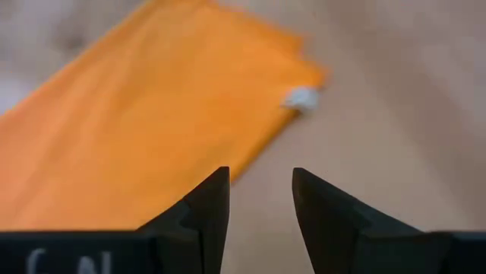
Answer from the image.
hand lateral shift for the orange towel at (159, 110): 0.085 metres to the left
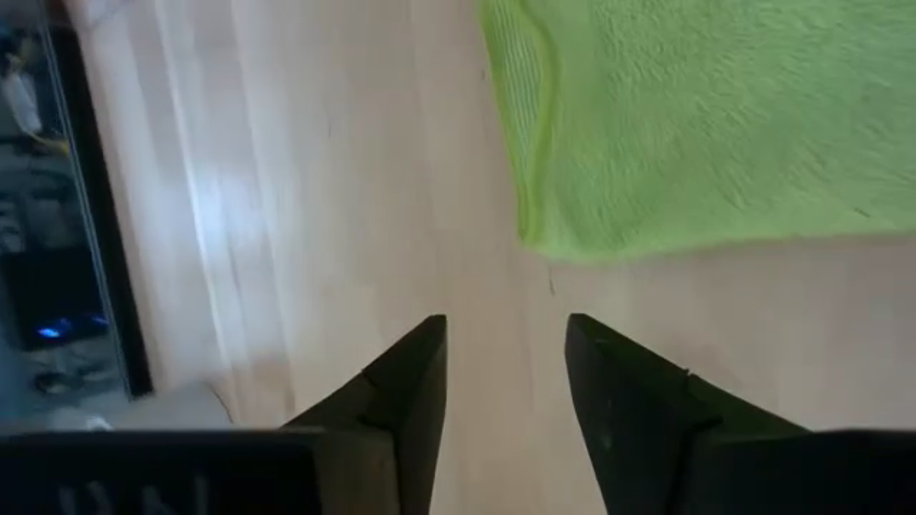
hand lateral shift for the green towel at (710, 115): 0.074 metres to the right
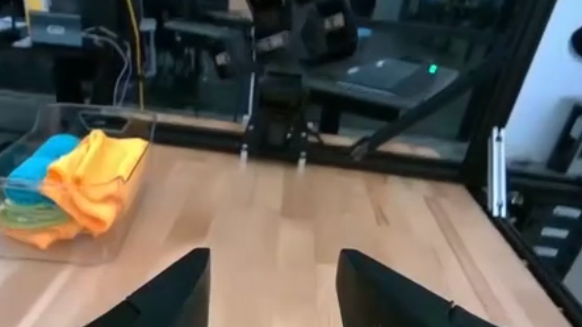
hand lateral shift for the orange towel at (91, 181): 0.183 metres to the left
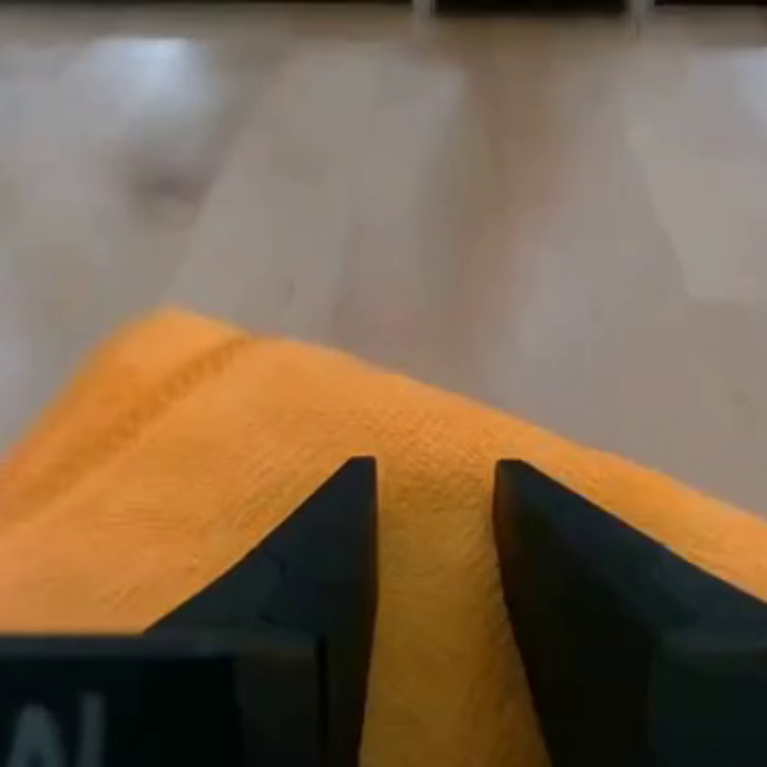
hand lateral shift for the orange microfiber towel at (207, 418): 0.044 metres to the left
